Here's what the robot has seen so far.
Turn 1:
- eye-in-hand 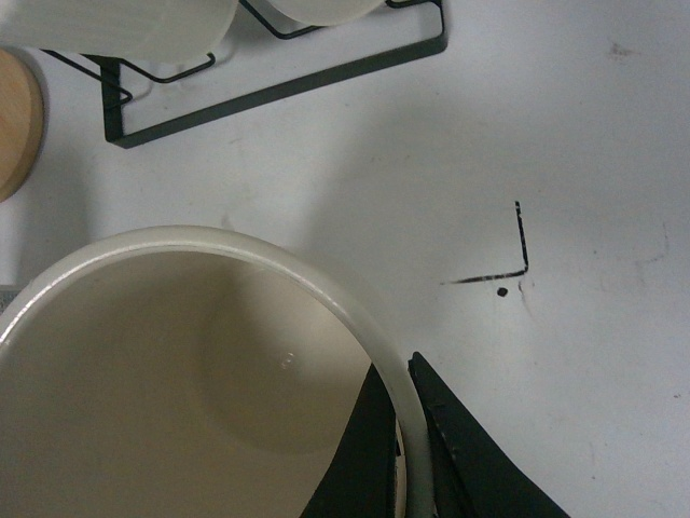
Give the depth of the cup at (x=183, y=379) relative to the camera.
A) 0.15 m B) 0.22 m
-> A) 0.15 m
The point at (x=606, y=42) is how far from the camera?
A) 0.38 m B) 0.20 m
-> B) 0.20 m
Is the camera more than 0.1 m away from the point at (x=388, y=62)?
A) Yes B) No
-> A) Yes
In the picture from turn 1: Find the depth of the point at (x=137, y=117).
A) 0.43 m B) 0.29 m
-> B) 0.29 m
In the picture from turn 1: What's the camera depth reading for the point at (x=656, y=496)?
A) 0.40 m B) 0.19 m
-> B) 0.19 m
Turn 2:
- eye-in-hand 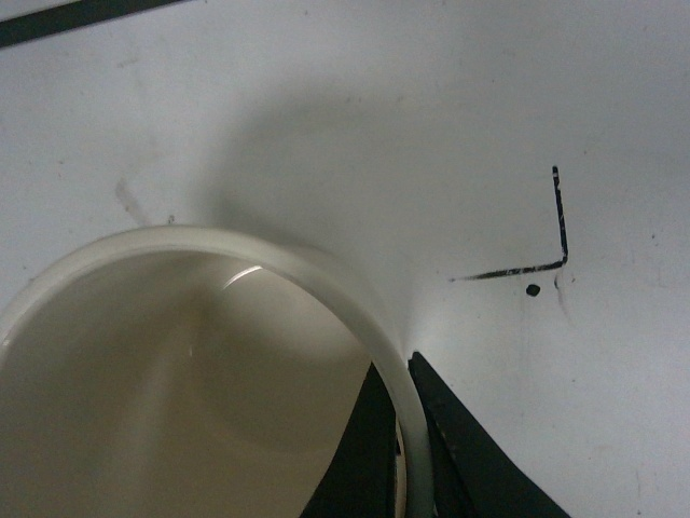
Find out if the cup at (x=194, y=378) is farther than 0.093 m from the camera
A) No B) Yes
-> B) Yes
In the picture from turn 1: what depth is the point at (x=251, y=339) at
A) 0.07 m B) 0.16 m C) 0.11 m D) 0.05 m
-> B) 0.16 m
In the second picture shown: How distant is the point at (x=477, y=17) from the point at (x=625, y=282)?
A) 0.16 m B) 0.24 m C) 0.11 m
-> C) 0.11 m
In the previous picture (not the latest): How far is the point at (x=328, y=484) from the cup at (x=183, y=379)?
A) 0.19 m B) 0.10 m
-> B) 0.10 m
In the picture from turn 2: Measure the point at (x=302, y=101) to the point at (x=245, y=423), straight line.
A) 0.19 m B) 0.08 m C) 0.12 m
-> C) 0.12 m
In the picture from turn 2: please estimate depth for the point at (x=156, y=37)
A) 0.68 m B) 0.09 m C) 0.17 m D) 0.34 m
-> C) 0.17 m
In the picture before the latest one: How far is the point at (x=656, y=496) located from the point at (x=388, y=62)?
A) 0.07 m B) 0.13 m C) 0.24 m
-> C) 0.24 m
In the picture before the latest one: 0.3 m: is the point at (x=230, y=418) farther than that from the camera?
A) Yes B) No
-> B) No
